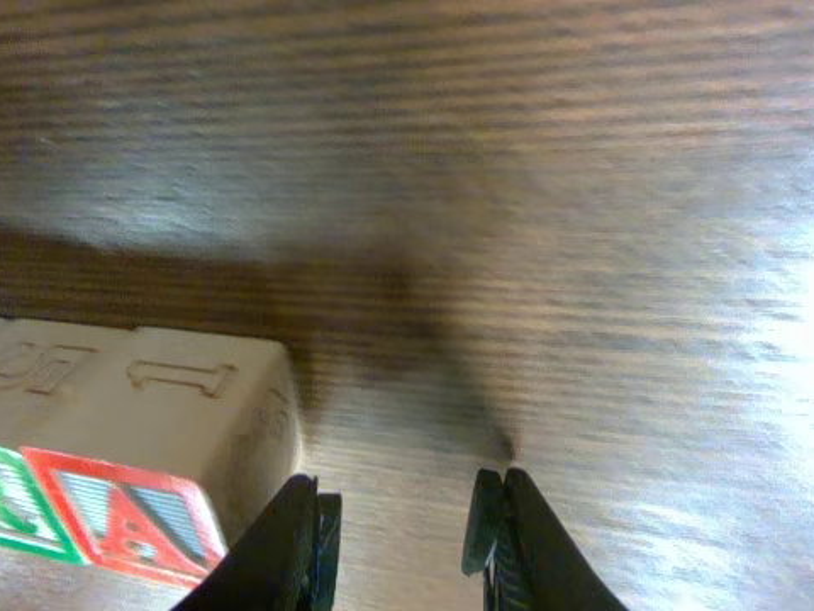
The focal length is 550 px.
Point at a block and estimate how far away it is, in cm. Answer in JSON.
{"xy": [173, 443], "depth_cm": 8.1}
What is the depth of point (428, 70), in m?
0.065
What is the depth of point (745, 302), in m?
0.070
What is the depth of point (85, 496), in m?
0.085
